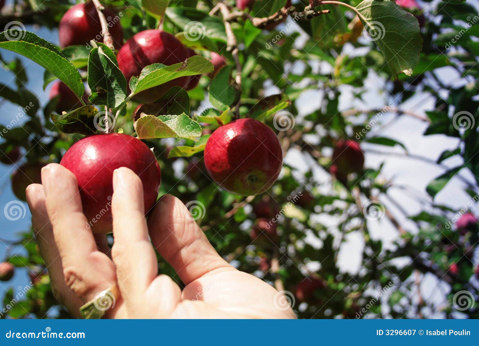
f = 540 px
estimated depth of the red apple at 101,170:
36 centimeters
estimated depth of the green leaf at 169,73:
38 centimeters
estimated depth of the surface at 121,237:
34 centimeters
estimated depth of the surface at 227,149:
44 centimeters
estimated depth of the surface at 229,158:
44 centimeters
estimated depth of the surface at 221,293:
38 centimeters
